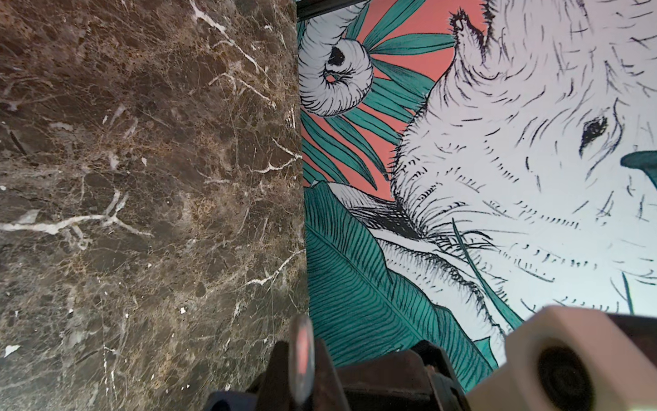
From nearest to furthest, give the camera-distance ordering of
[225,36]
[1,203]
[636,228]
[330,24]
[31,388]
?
[1,203]
[31,388]
[225,36]
[636,228]
[330,24]

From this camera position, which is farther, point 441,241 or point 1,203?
point 441,241

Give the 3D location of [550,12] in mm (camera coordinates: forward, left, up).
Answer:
(521, -360, 298)

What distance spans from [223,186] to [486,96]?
0.478m

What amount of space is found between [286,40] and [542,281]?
0.594 metres

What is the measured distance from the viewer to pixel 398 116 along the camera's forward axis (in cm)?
61.9

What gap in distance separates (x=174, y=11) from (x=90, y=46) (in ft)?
0.381

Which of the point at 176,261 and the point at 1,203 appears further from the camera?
the point at 176,261

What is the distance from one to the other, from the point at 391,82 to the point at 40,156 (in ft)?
1.878

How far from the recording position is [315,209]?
0.698m

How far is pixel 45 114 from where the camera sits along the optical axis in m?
0.205

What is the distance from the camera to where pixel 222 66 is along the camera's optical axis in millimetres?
390

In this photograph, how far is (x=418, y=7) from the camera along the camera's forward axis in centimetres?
59.1

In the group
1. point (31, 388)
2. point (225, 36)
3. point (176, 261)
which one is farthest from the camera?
point (225, 36)

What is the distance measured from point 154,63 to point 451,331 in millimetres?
626

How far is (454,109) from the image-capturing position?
22.94 inches

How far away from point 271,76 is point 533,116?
0.446 meters

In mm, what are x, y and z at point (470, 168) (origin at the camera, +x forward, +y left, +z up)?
(580, -253, 66)

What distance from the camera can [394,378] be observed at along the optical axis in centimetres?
14.6

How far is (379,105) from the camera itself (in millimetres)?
630

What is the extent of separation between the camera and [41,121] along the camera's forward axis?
20.3cm

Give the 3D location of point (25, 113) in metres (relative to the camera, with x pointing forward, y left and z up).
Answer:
(0.194, 0.218, 0.062)

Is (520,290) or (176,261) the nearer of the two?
(176,261)
